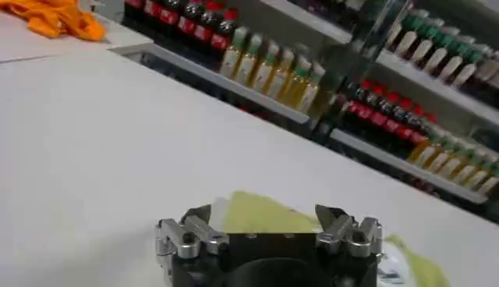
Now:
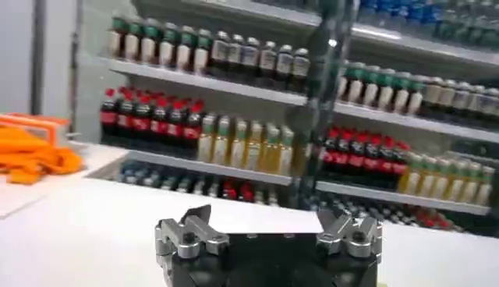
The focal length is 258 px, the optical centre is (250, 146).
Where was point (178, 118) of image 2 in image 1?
[209, 22]
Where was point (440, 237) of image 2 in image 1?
[443, 207]
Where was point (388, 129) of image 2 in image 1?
[421, 95]
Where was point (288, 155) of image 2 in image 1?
[313, 94]
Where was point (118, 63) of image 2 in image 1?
out of view
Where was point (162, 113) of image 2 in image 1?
[193, 11]
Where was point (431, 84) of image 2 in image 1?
[490, 59]
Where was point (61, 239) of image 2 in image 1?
[83, 96]
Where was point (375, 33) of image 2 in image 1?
out of view
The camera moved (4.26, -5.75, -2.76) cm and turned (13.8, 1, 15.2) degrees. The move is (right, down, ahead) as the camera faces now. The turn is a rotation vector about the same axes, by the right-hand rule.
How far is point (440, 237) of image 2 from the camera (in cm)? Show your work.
In image 1: (443, 207)
Lens distortion: small
With the camera's turn undone = (443, 207) rotated by (-13.8, -1, -15.2) degrees = (466, 218)
Parallax in x = 466 - 440 = 26 px
Pixels from centre = 466 - 250 = 216 px
Depth = (focal length * move right - pixels from centre * move ahead) / parallax = (258 * 4.26 - 216 * (-2.76)) / 26 = (1099.08 - (-596.16)) / 26 = 1695.24 / 26 = 65.2 cm
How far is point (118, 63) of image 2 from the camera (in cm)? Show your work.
In image 1: out of view, so can't triangulate
Depth by eye: about 105.4 cm
